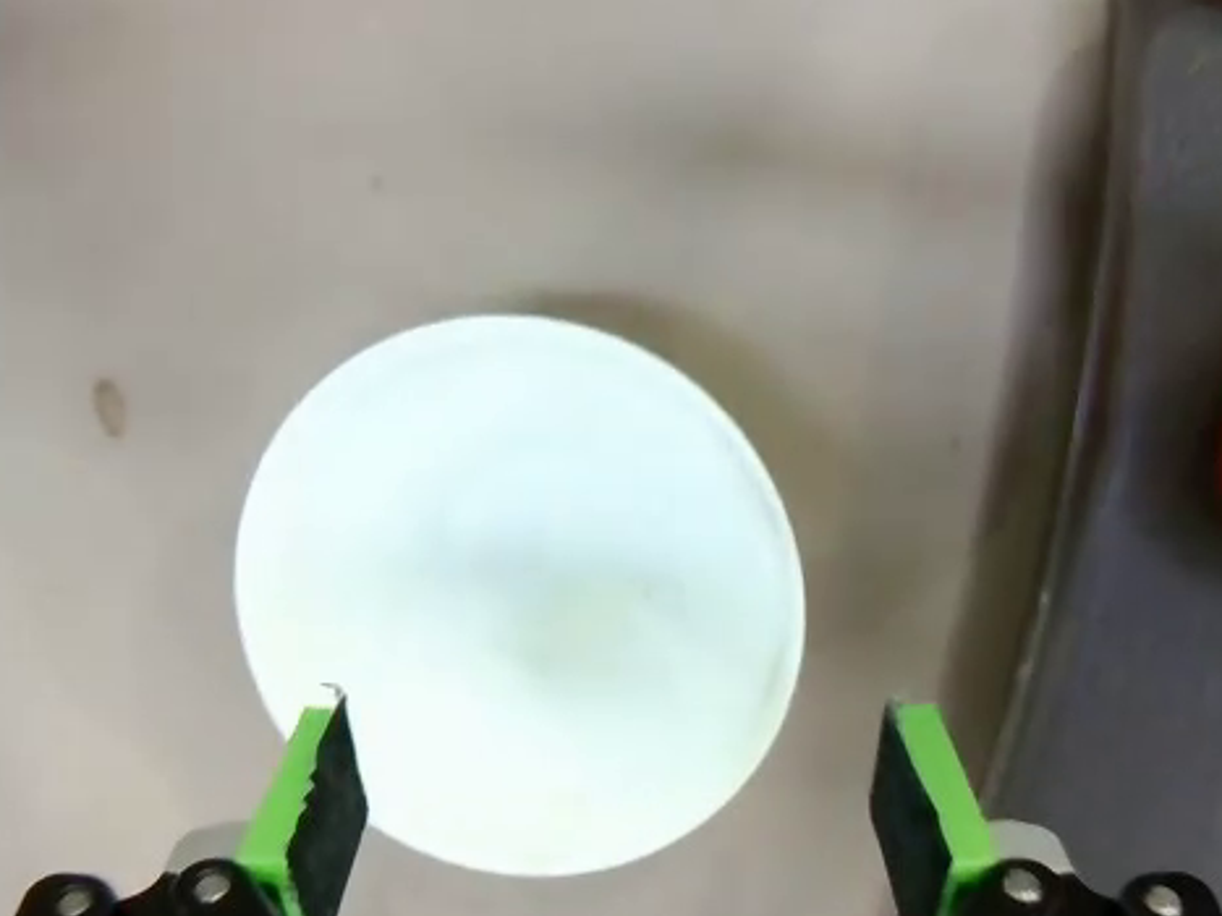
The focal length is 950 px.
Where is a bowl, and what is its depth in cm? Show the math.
Pixel: (519, 590)
Opposite edges: (316, 384), (729, 797)
Span in the image = √((729 − 316)² + (797 − 384)²) = 584 px
Physical span ≈ 11.4 cm
Depth = focal length × physical span ÷ span in the image = 950 × 11.4 ÷ 584 = 18.5 cm
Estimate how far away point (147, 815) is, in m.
0.262
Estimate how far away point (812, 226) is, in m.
0.204
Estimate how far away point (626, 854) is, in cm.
18.4
